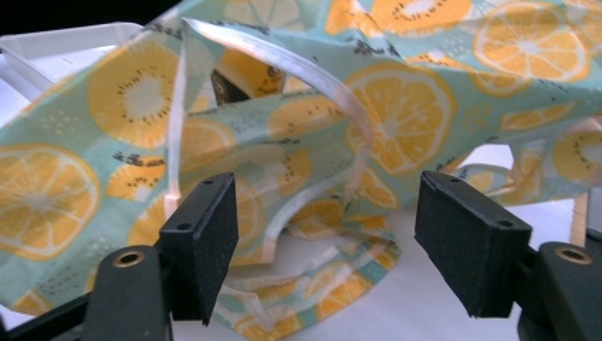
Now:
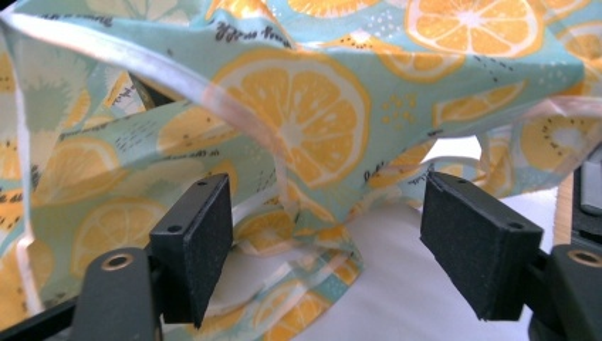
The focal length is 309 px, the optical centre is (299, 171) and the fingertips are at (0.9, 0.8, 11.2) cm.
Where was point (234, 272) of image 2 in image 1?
[287, 251]
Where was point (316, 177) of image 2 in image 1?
[398, 165]
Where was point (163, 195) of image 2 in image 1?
[249, 175]
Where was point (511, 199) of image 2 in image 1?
[538, 205]
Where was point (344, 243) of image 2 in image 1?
[385, 232]
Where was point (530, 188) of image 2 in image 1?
[556, 196]
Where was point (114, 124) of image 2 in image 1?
[223, 110]
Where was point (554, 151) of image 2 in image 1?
[583, 164]
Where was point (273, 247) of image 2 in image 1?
[319, 233]
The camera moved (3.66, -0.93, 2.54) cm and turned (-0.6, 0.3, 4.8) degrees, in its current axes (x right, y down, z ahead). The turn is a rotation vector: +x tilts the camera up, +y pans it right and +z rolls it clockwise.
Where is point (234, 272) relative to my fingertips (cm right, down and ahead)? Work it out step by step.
Same point in image 1: (287, 251)
Lens distortion: small
With the camera's turn undone = (287, 251) rotated by (0.6, -0.3, -4.8) degrees = (292, 248)
Shift in x = 292 - 234 = 58 px
Pixels from centre = 292 - 299 = -7 px
Depth = (focal length · move right - pixels from centre · move ahead) / shift = (309 · 3.66 - (-7) · 2.54) / 58 = (1130.94 - (-17.78)) / 58 = 1148.72 / 58 = 19.8 cm
Right of the camera = (x - centre x) · depth / focal length = (234 - 299) · 19.8 / 309 = -4.2 cm
Down from the camera = (y - centre y) · depth / focal length = (272 - 171) · 19.8 / 309 = 6.5 cm
Offset = (right, down, depth) - fingertips = (-4.2, 6.5, 19.8) - (0.9, 0.8, 11.2) = (-5.1, 5.7, 8.6) cm
Is that point where the fingertips would close? no
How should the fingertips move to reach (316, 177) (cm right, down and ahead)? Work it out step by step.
Same point in image 1: (398, 165)
Lens distortion: small
With the camera's turn undone = (398, 165) rotated by (0.6, -0.3, -4.8) degrees = (395, 154)
Shift in x = 395 - 316 = 79 px
Pixels from centre = 395 - 299 = 96 px
Depth = (focal length · move right - pixels from centre · move ahead) / shift = (309 · 3.66 - 96 · 2.54) / 79 = (1130.94 - 243.84) / 79 = 887.1 / 79 = 11.2 cm
Right of the camera = (x - centre x) · depth / focal length = (316 - 299) · 11.2 / 309 = 0.6 cm
Down from the camera = (y - centre y) · depth / focal length = (177 - 171) · 11.2 / 309 = 0.2 cm
Offset = (right, down, depth) - fingertips = (0.6, 0.2, 11.2) - (0.9, 0.8, 11.2) = (-0.3, -0.6, 0.0) cm
Is that point where the fingertips would close? yes
